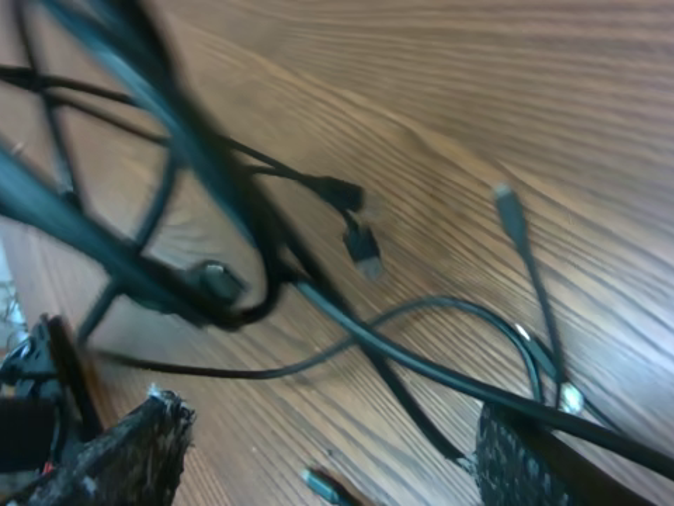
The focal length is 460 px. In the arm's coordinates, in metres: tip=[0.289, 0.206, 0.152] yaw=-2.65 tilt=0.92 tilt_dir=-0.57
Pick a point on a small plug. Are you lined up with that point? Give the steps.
Small plug: at (360, 239)
Going straight down, the gripper lands at: (518, 415)
Gap right in the picture ≈ -0.089 m
Gap up in the picture ≈ 0.111 m
Picture right, in the arm's axes = (cos(yaw), sin(yaw)) = (cos(-2.65), sin(-2.65)) = (-0.882, -0.472)
Picture up, in the arm's axes = (-sin(yaw), cos(yaw)) = (0.472, -0.882)
Move = gap right * picture right + gap up * picture up = -0.089 * (-0.882, -0.472) + 0.111 * (0.472, -0.882) = (0.131, -0.056) m
Goal = tip + move = (0.289, 0.206) + (0.131, -0.056) = (0.420, 0.150) m
Length of the move = sqrt(0.131^2 + (-0.056)^2) = 0.142 m
Lined up (within 0.02 m)? 0.142 >= 0.02, so no
